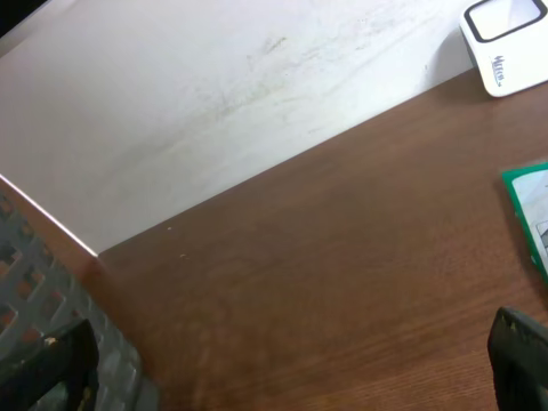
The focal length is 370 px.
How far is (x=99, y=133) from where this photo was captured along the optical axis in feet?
2.06

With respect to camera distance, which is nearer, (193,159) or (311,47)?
(311,47)

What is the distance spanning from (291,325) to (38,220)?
23.53 inches

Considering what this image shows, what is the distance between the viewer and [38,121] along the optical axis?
0.62 m

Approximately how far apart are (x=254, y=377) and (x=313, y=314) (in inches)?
2.86

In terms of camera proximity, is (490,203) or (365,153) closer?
(490,203)

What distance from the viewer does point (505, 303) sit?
244mm

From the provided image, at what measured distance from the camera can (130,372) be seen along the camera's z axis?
329mm

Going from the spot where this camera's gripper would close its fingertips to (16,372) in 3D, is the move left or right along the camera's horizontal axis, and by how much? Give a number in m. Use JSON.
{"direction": "left", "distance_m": 0.050}

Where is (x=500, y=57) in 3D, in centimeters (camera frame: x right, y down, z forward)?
(26.1, -17.0, 41.5)

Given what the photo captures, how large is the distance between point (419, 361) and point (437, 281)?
0.07 meters

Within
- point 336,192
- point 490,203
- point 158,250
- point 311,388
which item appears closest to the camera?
point 311,388

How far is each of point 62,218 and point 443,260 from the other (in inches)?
27.19

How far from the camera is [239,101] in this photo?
58.7cm

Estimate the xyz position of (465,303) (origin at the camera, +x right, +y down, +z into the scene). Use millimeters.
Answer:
(137, 70, 260)

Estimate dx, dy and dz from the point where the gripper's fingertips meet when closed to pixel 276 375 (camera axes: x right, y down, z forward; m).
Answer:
(0.001, 0.103, 0.203)

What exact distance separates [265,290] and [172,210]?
361 millimetres

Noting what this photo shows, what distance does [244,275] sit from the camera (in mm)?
433

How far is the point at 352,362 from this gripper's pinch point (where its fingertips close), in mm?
203

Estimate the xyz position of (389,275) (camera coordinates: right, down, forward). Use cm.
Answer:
(10.0, 6.1, 31.8)

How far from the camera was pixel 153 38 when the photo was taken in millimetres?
547

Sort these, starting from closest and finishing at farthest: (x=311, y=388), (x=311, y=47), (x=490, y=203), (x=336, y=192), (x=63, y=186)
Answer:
(x=311, y=388) → (x=490, y=203) → (x=336, y=192) → (x=311, y=47) → (x=63, y=186)

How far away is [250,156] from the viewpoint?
24.93 inches

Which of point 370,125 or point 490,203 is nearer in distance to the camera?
point 490,203

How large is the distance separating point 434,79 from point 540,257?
390 mm

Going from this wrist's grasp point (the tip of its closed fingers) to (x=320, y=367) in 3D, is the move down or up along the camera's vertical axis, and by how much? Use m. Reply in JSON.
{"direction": "down", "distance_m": 0.090}

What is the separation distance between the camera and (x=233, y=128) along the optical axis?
61.0 cm
